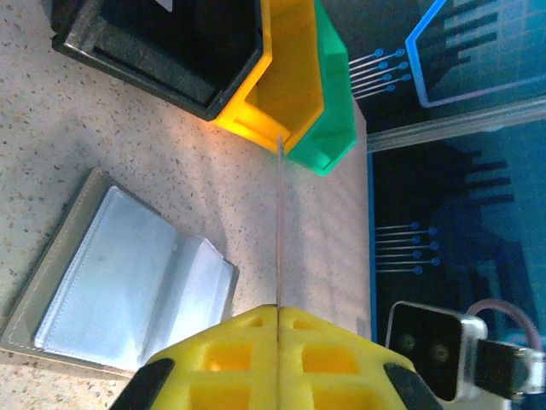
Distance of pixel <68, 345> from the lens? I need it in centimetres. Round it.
17 cm, roughly.

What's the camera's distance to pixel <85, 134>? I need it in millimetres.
Approximately 202 mm.

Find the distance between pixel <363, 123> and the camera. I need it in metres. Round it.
Pixel <363, 123> sits about 0.86 m away.

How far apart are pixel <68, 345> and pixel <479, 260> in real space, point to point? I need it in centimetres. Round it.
77 cm or so.

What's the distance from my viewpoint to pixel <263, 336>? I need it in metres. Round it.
It's about 0.07 m away.

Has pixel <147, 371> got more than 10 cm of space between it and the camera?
No.

